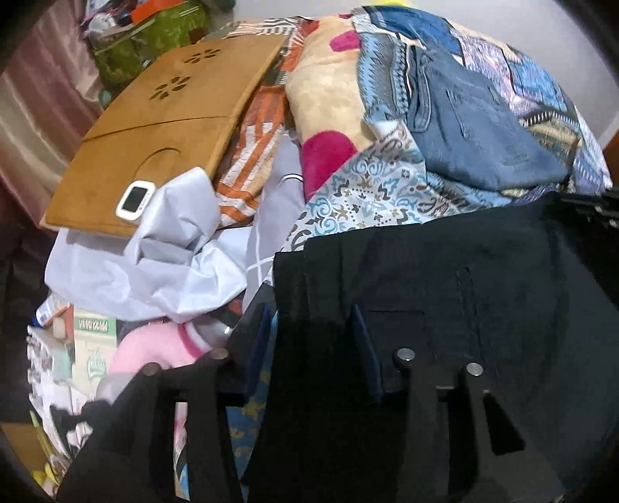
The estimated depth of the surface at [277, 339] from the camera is 113 mm.
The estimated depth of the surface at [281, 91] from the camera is 325 mm.
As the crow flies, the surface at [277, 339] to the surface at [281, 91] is 371 mm.
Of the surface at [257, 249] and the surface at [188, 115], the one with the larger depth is the surface at [188, 115].
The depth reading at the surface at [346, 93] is 218 mm.
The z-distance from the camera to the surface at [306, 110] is 207 mm.
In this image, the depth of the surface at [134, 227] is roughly 181 mm.
